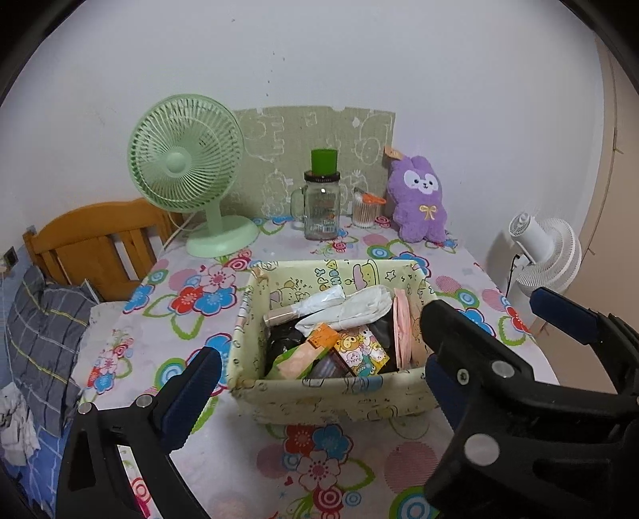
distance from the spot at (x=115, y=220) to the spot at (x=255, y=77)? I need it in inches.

about 22.3 inches

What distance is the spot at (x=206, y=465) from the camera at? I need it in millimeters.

about 175 millimeters

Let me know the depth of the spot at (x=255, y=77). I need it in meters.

about 0.405 meters

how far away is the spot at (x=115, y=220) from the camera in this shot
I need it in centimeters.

about 53.1 centimeters

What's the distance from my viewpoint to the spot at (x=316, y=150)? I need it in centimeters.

about 43.5 centimeters

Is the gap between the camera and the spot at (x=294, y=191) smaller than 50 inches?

yes

